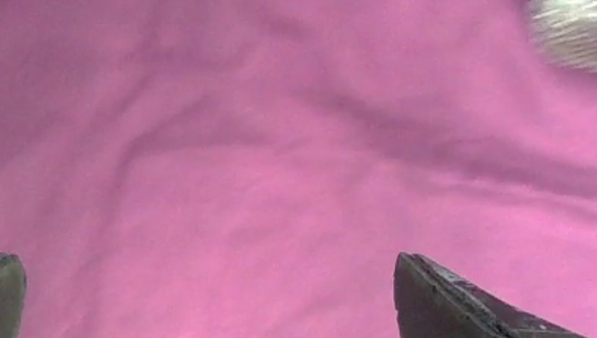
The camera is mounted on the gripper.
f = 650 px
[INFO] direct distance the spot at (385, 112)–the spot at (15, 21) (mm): 155
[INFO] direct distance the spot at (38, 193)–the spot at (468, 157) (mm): 191
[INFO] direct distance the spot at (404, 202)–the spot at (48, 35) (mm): 170
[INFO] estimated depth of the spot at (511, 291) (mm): 345
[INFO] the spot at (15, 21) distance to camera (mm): 219
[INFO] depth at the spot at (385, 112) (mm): 289
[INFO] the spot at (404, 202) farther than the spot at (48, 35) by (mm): 80
